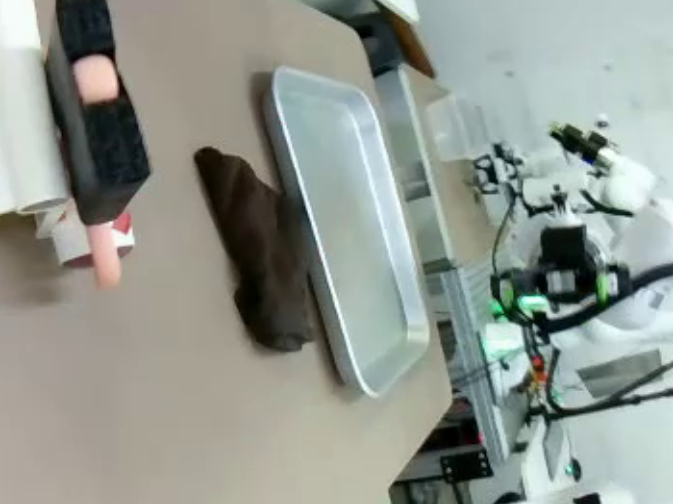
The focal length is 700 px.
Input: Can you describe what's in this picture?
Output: A tabletop holds an empty silver metal tray and a crumpled dark cloth, with black and pink gripper parts at the upper left and white robotic equipment with cables in the background.
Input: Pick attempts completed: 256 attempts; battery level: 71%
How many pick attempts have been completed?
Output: 256 pick attempts have been completed.
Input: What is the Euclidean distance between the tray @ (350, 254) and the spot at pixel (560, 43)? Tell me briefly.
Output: That's roughly 1.99 meters.
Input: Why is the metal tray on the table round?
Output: The metal tray isn't round; it is rectangular with rounded corners.
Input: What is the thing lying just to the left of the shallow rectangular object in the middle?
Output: A dark brown cloth.
